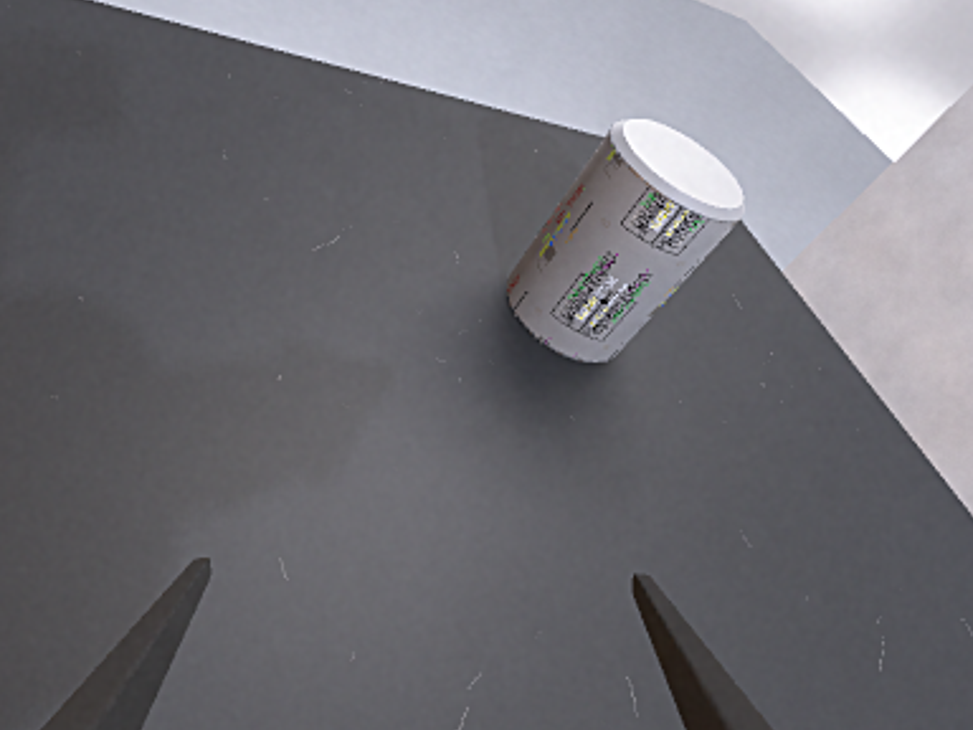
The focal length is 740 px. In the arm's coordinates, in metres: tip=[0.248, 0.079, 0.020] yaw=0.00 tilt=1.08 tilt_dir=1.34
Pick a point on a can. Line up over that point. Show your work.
Can: at (622, 239)
Where the gripper would land if it went straight down: (289, 716)
Offset right in the picture ≈ 0.105 m
Offset up in the picture ≈ 0.200 m
Picture right, in the arm's axes = (cos(yaw), sin(yaw)) = (cos(0.00), sin(0.00)) = (1.000, 0.000)
Picture up, in the arm's axes = (-sin(yaw), cos(yaw)) = (0.000, 1.000)
Move = offset right * picture right + offset up * picture up = 0.105 * (1.000, 0.000) + 0.200 * (0.000, 1.000) = (0.105, 0.200) m
Goal = tip + move = (0.248, 0.079) + (0.105, 0.200) = (0.353, 0.279) m
Length of the move = sqrt(0.105^2 + 0.200^2) = 0.226 m
Lined up before moving (within 0.02 m)? 0.226 >= 0.02, so no
